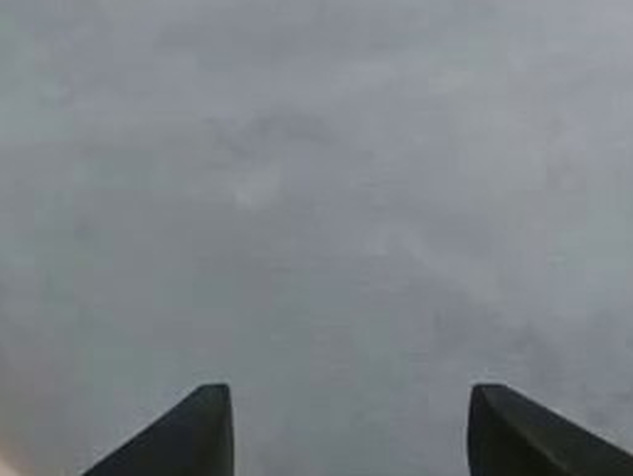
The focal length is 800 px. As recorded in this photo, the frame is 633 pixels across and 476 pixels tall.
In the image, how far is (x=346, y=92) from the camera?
0.26 meters

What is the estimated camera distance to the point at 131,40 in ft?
0.85

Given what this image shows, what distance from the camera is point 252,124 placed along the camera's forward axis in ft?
0.82

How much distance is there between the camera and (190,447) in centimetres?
8.3

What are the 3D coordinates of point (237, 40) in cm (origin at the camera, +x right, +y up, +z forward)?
(-2.6, 6.4, 26.3)

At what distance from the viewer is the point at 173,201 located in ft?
0.78

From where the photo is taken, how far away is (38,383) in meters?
0.21

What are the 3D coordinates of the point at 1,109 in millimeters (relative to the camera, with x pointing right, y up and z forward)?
(-97, 39, 243)

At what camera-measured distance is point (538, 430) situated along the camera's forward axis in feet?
0.29

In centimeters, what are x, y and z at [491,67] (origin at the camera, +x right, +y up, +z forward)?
(5.8, 5.6, 27.3)

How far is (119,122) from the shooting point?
0.805ft

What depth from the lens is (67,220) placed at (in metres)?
0.23
